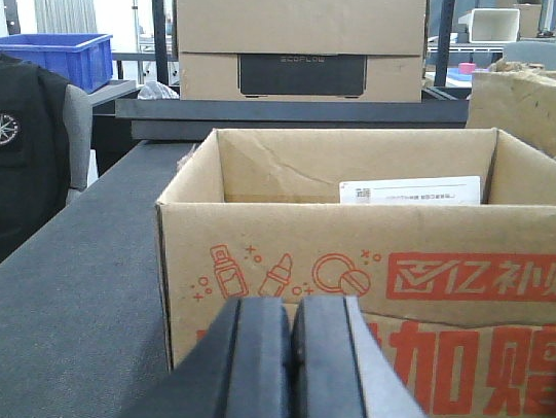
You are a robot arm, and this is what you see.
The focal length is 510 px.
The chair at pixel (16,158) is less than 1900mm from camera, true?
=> yes
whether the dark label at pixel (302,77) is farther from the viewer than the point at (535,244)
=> yes
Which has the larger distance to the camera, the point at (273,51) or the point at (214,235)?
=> the point at (273,51)
